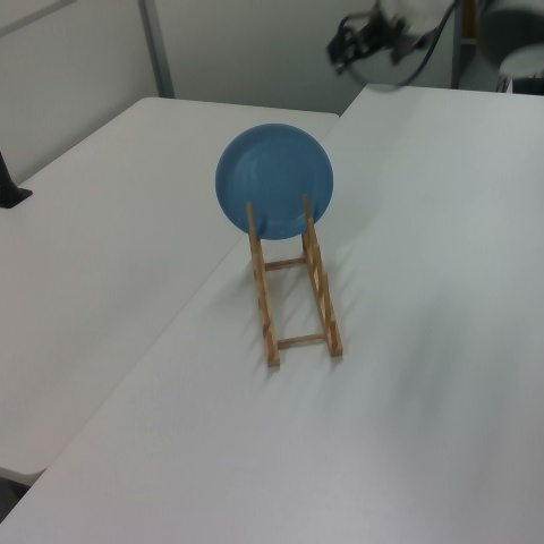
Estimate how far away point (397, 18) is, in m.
0.84
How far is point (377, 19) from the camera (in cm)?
88.4
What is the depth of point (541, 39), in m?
0.74
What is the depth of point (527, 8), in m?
0.74
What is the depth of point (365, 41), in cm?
92.3
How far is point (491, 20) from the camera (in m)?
0.77
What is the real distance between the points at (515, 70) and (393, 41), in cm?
18.3
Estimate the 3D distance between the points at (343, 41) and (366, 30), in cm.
3.3
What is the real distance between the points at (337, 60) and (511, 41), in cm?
27.6
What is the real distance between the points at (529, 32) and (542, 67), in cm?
5.2
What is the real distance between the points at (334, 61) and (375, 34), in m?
0.07
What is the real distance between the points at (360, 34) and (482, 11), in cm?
18.6
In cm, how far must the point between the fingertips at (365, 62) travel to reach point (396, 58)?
4.6
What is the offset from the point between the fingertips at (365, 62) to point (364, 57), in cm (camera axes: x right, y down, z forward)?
-0.6, 1.4, -7.4
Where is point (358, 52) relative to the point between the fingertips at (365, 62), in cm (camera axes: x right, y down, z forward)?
-1.4, 0.9, -7.5
